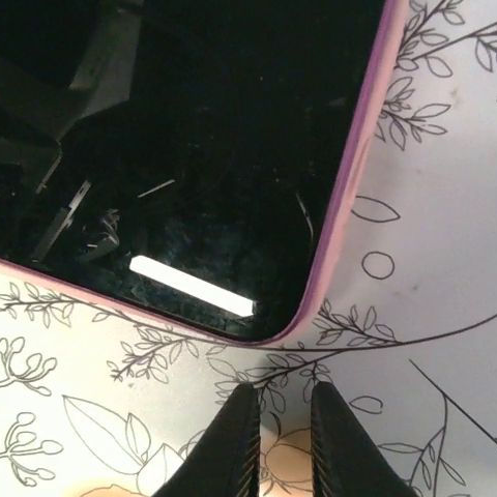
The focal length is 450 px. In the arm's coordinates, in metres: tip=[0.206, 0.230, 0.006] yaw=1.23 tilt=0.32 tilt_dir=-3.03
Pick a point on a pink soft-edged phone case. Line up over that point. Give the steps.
Pink soft-edged phone case: at (387, 40)
Where the gripper would land: (291, 405)
Error right in the picture ~ 0.019 m
Error up in the picture ~ 0.070 m
Picture right, in the arm's axes = (cos(yaw), sin(yaw)) = (cos(1.23), sin(1.23)) = (0.334, 0.942)
Picture up, in the arm's axes = (-sin(yaw), cos(yaw)) = (-0.942, 0.334)
Move = error right * picture right + error up * picture up = 0.019 * (0.334, 0.942) + 0.070 * (-0.942, 0.334) = (-0.060, 0.041) m
Target = tip + move = (0.206, 0.230) + (-0.060, 0.041) = (0.146, 0.271) m
Length of the move = sqrt((-0.060)**2 + 0.041**2) = 0.073 m
Lined up already (within 0.02 m)? 0.073 >= 0.02, so no
